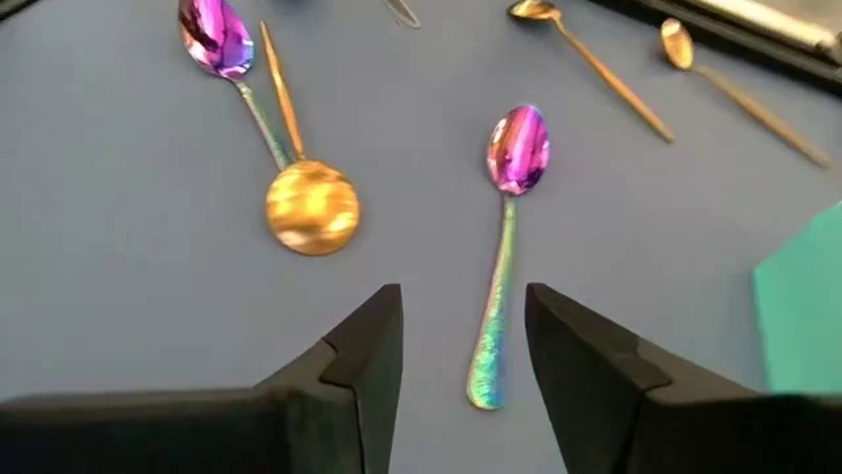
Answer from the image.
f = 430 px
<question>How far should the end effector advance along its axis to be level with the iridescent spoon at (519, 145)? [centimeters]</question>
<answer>19.2 centimeters</answer>
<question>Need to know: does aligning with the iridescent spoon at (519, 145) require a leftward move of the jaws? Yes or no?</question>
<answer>No</answer>
